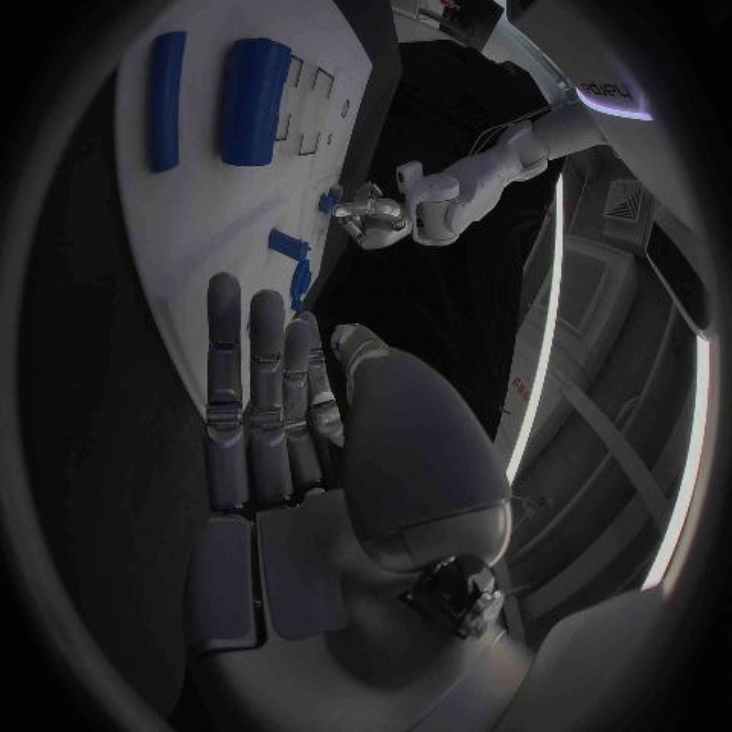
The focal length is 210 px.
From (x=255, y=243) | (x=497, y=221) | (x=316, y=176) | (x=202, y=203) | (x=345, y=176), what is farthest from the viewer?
(x=497, y=221)

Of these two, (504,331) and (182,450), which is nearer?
(182,450)

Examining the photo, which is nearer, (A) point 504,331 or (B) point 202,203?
(B) point 202,203

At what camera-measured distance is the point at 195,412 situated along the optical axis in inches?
6.47

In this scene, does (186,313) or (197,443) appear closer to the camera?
(186,313)

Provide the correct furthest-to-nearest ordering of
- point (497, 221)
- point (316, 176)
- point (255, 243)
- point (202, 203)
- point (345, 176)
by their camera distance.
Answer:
1. point (497, 221)
2. point (345, 176)
3. point (316, 176)
4. point (255, 243)
5. point (202, 203)

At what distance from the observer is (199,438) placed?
179mm

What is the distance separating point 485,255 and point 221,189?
1.144 m

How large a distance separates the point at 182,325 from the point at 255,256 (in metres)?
0.084

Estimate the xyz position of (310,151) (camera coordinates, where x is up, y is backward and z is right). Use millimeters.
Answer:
(172, -159, -49)

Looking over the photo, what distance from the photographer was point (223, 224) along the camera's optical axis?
12.0 cm

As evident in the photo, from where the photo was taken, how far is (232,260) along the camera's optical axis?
0.415ft

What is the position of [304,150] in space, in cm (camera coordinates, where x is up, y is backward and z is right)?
(16.8, -15.3, -5.4)

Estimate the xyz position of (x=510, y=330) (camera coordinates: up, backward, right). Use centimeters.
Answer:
(16.9, -100.2, 87.3)

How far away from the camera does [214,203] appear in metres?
0.101

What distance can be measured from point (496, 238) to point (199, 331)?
4.189 feet

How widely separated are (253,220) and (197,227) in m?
0.053

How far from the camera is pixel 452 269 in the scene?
0.853m

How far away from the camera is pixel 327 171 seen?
0.823ft

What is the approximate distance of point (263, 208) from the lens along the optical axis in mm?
156

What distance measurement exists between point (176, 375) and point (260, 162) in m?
0.137

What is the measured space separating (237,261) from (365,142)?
0.475m

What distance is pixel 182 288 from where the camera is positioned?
8.7cm
